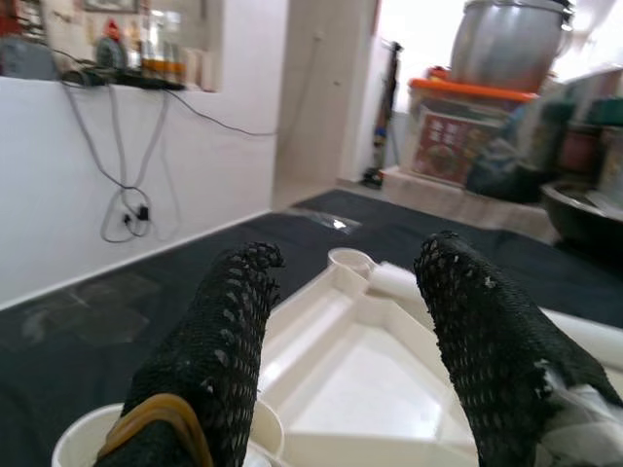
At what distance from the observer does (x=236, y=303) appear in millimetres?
73

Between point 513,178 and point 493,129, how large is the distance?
138 millimetres

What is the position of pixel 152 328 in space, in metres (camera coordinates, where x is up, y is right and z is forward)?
(-0.095, -0.153, 0.379)

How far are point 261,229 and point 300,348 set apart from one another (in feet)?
1.03

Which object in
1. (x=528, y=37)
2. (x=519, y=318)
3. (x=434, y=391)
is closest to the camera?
(x=519, y=318)

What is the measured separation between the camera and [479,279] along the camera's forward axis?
0.08 meters

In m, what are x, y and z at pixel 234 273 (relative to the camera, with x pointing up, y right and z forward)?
(-0.009, -0.016, 0.081)

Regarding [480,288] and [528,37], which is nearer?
[480,288]

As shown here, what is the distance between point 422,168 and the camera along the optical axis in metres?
1.15

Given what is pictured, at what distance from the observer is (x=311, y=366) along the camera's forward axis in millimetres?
339

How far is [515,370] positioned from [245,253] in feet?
0.18

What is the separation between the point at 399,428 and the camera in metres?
0.30

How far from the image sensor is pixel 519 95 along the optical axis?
3.238ft

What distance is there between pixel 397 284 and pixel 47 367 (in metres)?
0.32

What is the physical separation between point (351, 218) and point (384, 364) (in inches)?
16.02

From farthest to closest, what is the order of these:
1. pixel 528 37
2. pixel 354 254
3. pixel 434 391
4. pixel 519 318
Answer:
pixel 528 37
pixel 354 254
pixel 434 391
pixel 519 318

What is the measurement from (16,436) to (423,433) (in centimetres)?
28.0

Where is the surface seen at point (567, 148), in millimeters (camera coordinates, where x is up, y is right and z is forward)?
(208, 650, 1003)

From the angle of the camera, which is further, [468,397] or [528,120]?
[528,120]

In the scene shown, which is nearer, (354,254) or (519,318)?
(519,318)

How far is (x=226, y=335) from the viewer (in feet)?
0.21

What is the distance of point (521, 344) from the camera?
6.2cm

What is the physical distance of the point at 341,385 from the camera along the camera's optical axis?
13.14 inches
